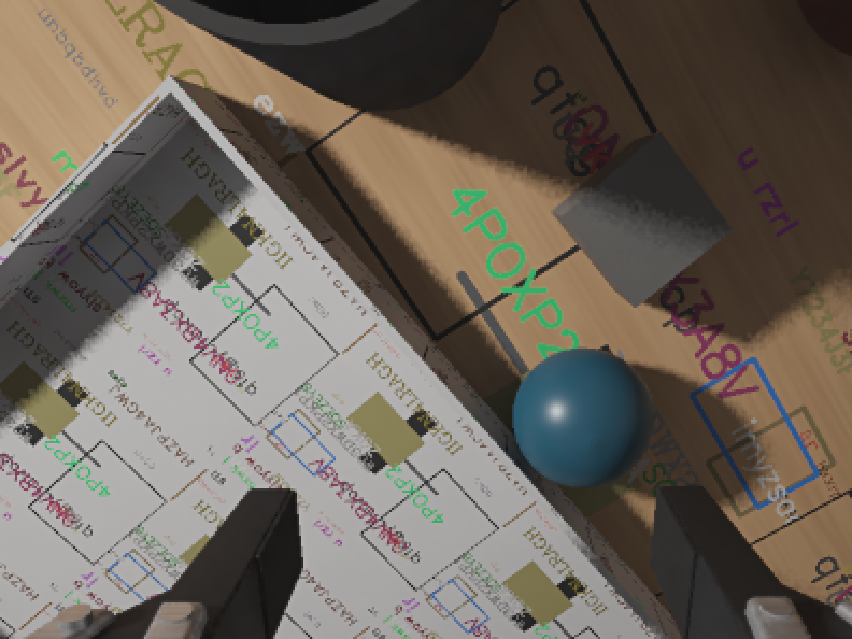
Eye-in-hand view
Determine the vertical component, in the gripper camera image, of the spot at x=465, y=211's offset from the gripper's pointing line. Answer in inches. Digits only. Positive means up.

2.4

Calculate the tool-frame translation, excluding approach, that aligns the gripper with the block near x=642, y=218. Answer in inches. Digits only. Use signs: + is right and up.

[1.7, 2.4]

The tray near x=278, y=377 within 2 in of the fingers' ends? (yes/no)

no

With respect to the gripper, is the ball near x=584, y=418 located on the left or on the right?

right

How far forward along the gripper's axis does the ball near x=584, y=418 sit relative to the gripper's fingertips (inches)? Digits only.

1.7

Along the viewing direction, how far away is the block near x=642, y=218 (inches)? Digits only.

7.2

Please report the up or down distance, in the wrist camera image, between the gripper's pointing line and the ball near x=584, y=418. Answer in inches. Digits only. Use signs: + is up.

0.3

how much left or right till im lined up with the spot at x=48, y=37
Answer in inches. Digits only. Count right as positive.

-4.9

